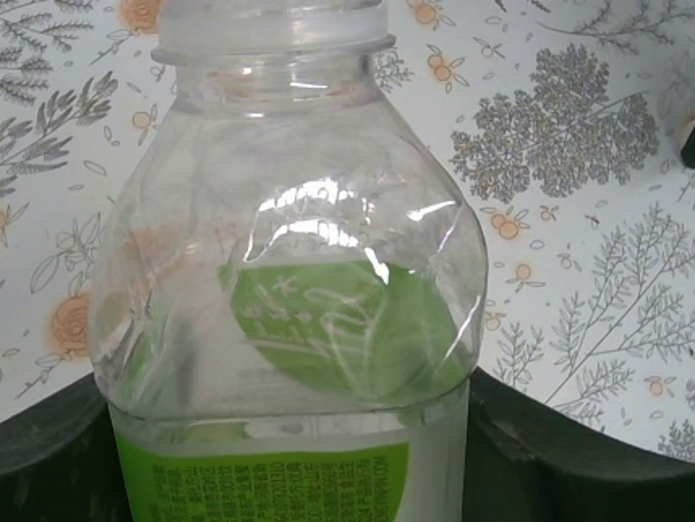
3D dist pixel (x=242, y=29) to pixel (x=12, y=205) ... 27 cm
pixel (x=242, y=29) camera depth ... 8 cm
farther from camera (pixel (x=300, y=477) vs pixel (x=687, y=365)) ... pixel (x=687, y=365)
